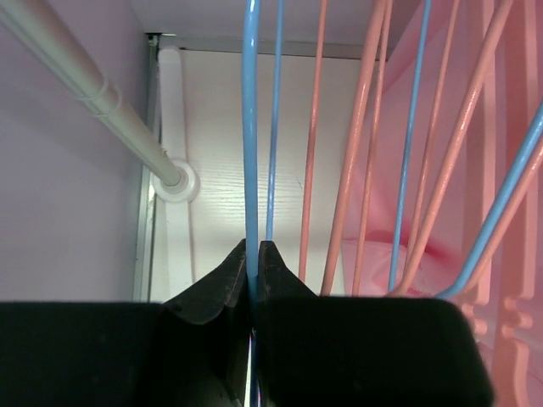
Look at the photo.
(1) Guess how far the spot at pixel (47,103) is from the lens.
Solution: 25.8 centimetres
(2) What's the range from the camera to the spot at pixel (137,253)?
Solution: 46.2 centimetres
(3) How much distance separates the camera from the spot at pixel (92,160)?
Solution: 33.4 centimetres
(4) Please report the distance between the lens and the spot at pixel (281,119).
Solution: 47.4 centimetres
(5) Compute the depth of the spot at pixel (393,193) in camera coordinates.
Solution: 41.1 centimetres
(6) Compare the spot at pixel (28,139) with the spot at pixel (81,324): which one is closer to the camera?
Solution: the spot at pixel (81,324)
